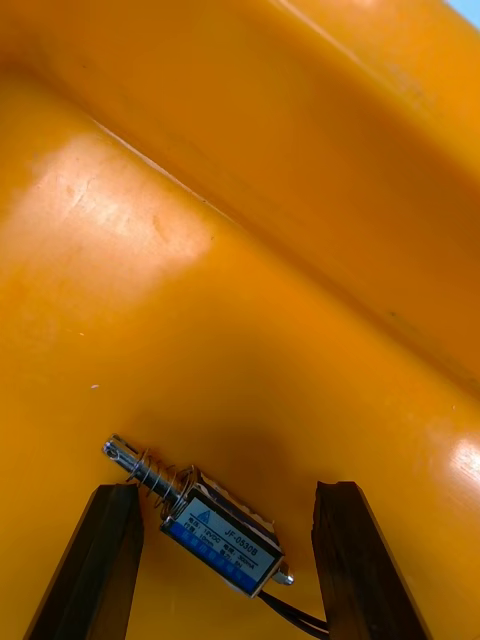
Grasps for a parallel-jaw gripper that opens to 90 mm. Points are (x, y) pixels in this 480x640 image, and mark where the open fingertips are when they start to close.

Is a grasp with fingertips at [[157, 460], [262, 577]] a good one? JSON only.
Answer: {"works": false, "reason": "finger_hits_object"}

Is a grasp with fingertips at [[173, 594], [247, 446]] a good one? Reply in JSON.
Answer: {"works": true}

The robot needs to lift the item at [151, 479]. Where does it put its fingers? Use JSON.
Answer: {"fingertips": [[149, 565], [238, 450]]}

